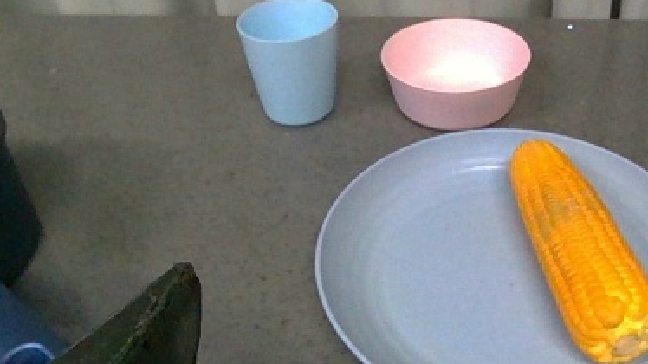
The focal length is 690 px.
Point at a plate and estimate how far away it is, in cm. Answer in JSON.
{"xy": [435, 297], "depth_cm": 39.6}
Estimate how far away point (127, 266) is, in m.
0.426
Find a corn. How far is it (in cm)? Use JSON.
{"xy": [605, 297], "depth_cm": 33.7}
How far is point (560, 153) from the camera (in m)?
0.443
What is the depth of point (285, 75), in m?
0.519
